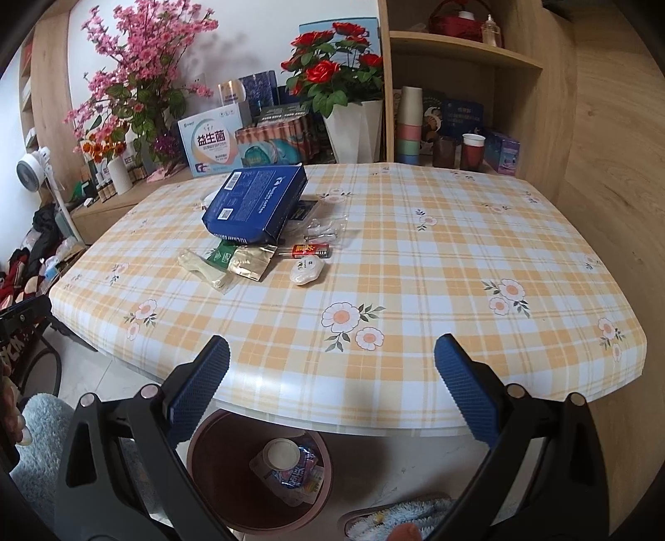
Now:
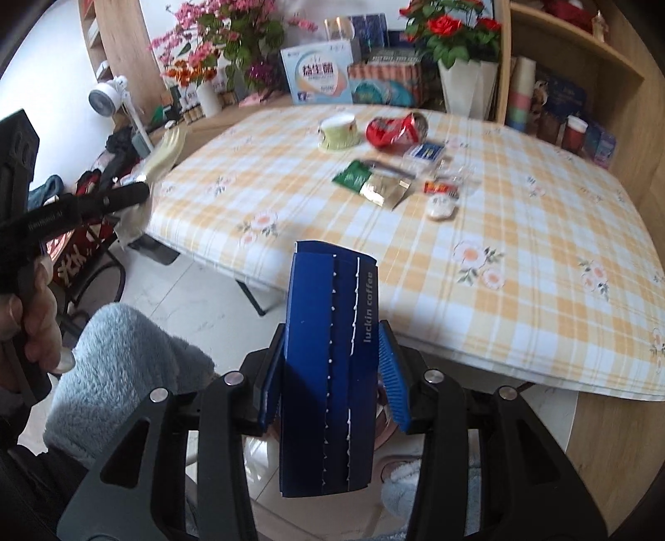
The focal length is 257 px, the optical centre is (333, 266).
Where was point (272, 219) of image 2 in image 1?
[152, 308]
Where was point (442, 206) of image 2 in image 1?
[308, 269]
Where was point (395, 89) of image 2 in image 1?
[280, 148]
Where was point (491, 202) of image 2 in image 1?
[369, 250]
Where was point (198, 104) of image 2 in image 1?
[110, 181]
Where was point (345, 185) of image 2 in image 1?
[216, 264]
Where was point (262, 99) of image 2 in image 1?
[167, 173]
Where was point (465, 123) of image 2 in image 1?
[351, 169]
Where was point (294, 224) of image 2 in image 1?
[170, 311]
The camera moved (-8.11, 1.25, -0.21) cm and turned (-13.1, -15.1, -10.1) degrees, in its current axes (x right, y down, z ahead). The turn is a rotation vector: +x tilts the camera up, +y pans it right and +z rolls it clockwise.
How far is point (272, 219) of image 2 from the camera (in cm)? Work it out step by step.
In image 1: (152, 308)
Lens distortion: too large to triangulate
Estimated depth ≈ 34.3 cm
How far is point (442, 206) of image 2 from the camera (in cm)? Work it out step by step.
In image 1: (308, 269)
Lens distortion: too large to triangulate
Estimated depth ≈ 28.9 cm
